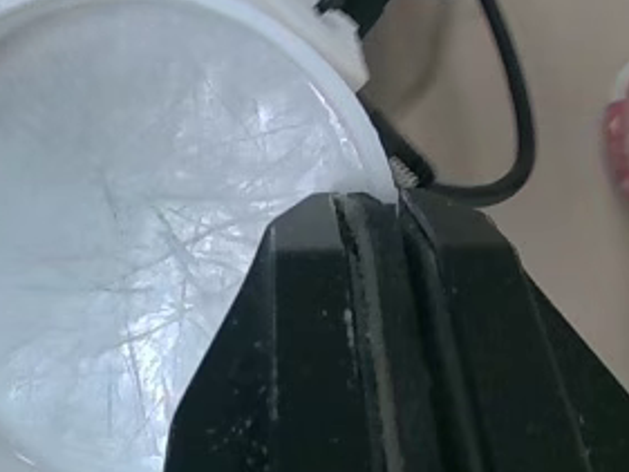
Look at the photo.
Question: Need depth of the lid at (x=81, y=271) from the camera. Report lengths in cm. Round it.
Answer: about 11 cm

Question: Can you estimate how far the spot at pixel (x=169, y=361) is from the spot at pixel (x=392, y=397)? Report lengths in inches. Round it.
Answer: about 2 in

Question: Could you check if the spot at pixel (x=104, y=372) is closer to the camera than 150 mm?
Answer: yes

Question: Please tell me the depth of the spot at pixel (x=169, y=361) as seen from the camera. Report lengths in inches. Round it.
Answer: about 4 in

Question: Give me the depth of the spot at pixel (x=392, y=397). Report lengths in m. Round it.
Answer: about 0.07 m

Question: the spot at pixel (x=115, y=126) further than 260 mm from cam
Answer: no

